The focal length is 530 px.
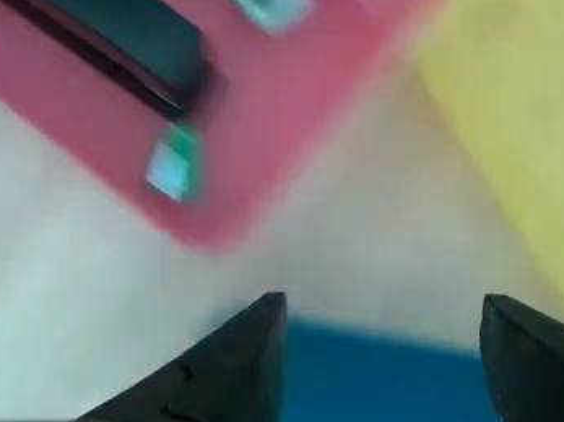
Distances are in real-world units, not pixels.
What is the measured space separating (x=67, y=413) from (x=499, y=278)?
251 millimetres

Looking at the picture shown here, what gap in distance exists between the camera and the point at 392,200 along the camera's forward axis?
305 millimetres

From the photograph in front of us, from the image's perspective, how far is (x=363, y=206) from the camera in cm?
30.2

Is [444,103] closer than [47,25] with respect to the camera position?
No

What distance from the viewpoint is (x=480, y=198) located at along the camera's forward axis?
31.5 cm

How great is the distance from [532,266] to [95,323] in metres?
0.255

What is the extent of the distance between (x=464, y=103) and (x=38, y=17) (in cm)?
23.7

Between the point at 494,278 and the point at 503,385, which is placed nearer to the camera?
the point at 503,385

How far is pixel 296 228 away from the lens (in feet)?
0.966

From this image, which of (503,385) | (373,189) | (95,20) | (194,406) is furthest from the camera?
(373,189)

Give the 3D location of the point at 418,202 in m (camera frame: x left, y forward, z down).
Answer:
(-0.082, 0.308, -0.005)

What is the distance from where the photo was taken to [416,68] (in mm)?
314

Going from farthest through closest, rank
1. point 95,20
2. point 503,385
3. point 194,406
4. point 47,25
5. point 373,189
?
point 373,189 > point 47,25 > point 95,20 > point 503,385 > point 194,406

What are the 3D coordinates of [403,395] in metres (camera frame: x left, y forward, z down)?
(-0.071, 0.297, 0.106)

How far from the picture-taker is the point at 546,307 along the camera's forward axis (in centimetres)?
31.6

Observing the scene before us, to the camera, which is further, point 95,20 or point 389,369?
point 389,369

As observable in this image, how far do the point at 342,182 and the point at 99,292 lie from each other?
0.464 ft

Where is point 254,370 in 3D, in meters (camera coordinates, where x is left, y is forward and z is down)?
(0.004, 0.078, 0.024)

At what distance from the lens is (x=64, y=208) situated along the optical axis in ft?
0.904

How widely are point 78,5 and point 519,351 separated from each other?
22.3 centimetres

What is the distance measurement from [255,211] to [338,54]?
0.104 meters

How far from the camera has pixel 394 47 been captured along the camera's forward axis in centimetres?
31.2

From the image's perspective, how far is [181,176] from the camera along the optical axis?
11.13 inches
